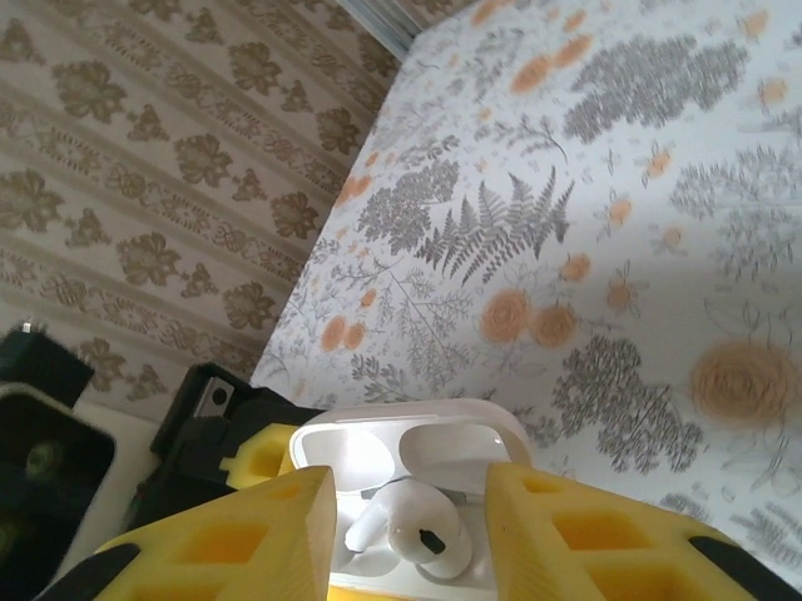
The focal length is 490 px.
The case near (401, 446) is located 1.5 centimetres from the end effector's fingertips.
